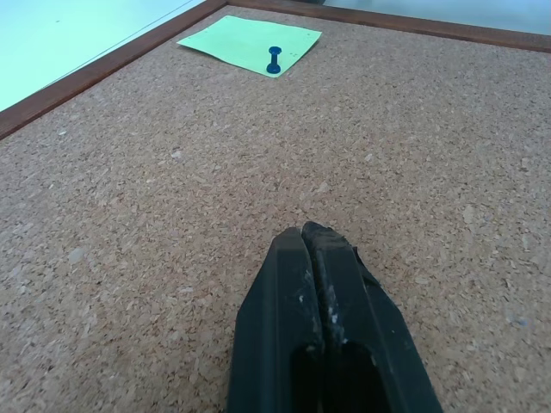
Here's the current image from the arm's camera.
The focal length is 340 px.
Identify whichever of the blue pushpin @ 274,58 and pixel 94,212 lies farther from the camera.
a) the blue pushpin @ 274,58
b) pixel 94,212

a) the blue pushpin @ 274,58

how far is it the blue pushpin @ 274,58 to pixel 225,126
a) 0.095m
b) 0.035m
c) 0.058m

c) 0.058m

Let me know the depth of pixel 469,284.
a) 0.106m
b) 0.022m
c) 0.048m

a) 0.106m

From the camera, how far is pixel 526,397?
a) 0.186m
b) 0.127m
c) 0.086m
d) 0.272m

c) 0.086m

